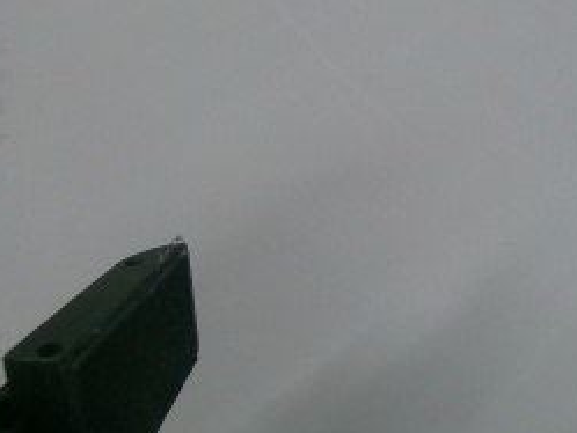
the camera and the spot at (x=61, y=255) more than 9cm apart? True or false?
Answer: True
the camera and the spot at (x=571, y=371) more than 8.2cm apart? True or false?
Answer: True
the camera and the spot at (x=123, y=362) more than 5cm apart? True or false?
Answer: True
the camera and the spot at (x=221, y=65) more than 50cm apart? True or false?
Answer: False
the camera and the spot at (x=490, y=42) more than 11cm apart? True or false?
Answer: True
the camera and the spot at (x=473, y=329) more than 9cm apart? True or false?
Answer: True
